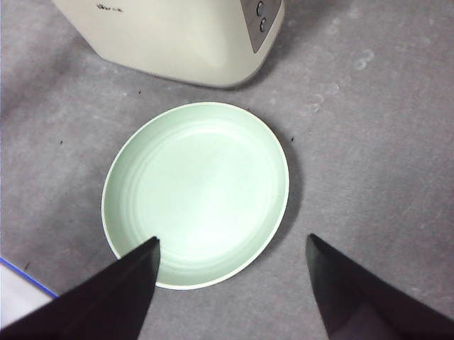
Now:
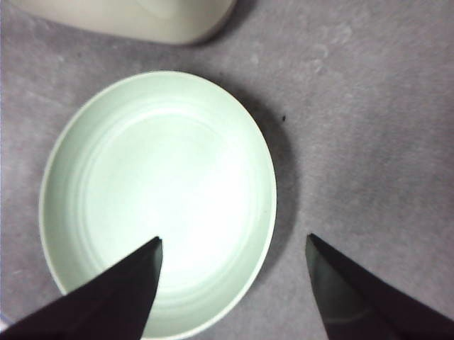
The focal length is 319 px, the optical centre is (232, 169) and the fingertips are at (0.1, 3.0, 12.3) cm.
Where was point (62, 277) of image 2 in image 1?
[115, 244]
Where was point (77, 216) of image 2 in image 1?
[129, 204]
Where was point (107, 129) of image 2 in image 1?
[160, 142]
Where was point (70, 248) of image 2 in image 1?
[122, 226]
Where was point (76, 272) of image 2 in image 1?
[125, 244]
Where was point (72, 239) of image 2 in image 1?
[123, 220]
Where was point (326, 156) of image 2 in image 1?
[322, 165]
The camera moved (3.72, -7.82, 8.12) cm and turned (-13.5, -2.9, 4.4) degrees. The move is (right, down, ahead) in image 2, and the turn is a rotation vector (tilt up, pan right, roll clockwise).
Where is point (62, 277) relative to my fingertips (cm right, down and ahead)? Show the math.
In image 1: (115, 244)
Lens distortion: small
With the camera's turn undone = (115, 244) rotated by (13.5, 2.9, -4.4) degrees = (139, 175)
Shift in y = 175 - 277 = -102 px
Pixels from centre = 175 - 169 = 6 px
Depth = (focal length * move down - pixels from centre * move ahead) / shift = (319 * (-7.82) - 6 * 8.12) / (-102) = (-2494.58 - 48.72) / (-102) = -2543.3 / (-102) = 24.9 cm
Right of the camera = (x - centre x) * depth / focal length = (62 - 232) * 24.9 / 319 = -13.3 cm
Down from the camera = (y - centre y) * depth / focal length = (277 - 169) * 24.9 / 319 = 8.4 cm
Offset = (right, down, depth) - fingertips = (-13.3, 8.4, 24.9) - (0.1, 3.0, 12.3) = (-13.4, 5.4, 12.6) cm
Between the fingers? no
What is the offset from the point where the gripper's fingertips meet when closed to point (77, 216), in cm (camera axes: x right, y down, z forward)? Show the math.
In image 1: (129, 204)
Lens distortion: small
With the camera's turn undone = (129, 204) rotated by (13.5, 2.9, -4.4) degrees = (147, 136)
Shift in y = 136 - 216 = -80 px
Pixels from centre = 136 - 169 = -33 px
Depth = (focal length * move down - pixels from centre * move ahead) / shift = (319 * (-7.82) - (-33) * 8.12) / (-80) = (-2494.58 - (-267.96)) / (-80) = -2226.62 / (-80) = 27.8 cm
Right of the camera = (x - centre x) * depth / focal length = (77 - 232) * 27.8 / 319 = -13.5 cm
Down from the camera = (y - centre y) * depth / focal length = (216 - 169) * 27.8 / 319 = 4.1 cm
Offset = (right, down, depth) - fingertips = (-13.5, 4.1, 27.8) - (0.1, 3.0, 12.3) = (-13.6, 1.1, 15.5) cm
Between the fingers? no
